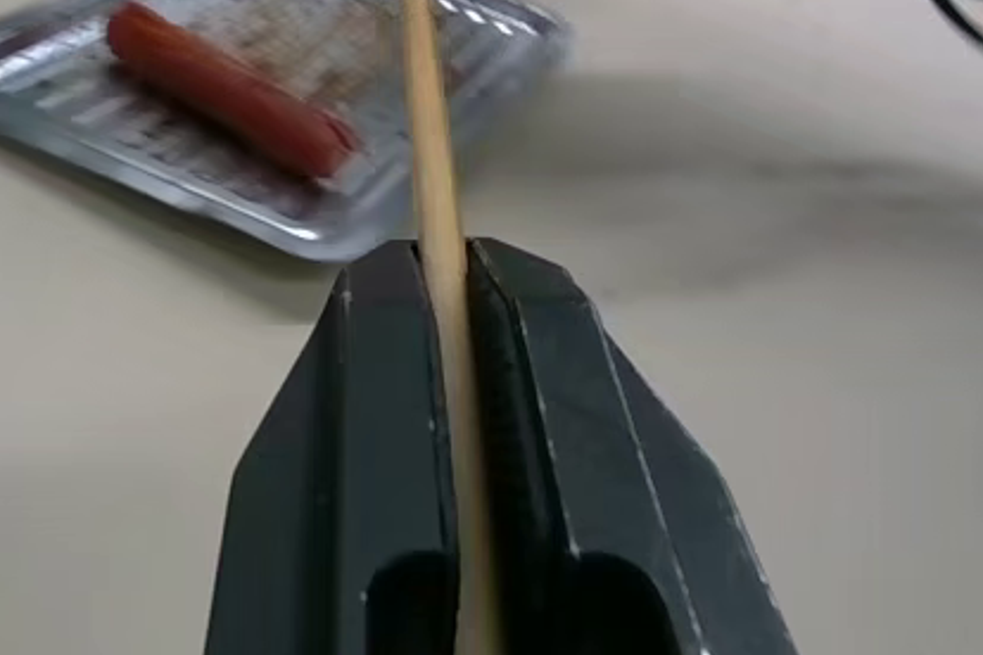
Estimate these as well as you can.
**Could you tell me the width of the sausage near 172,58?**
About 1.8 centimetres

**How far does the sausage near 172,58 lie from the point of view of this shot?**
About 26.4 centimetres

